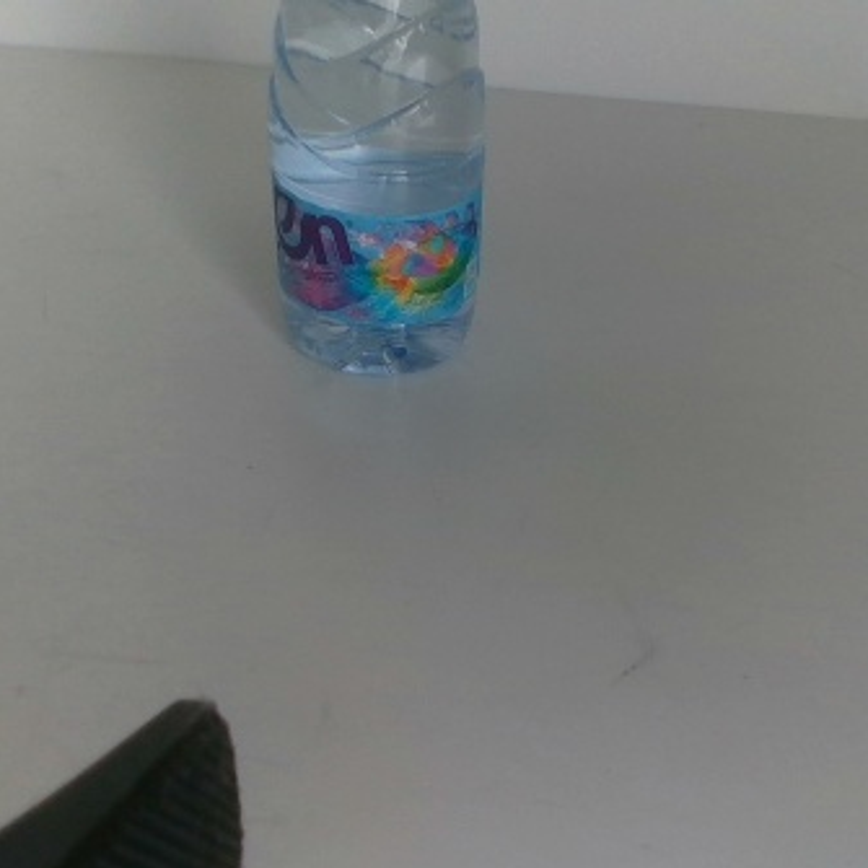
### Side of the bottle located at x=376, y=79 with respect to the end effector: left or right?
left

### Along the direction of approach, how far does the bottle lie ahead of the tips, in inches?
9.5 in

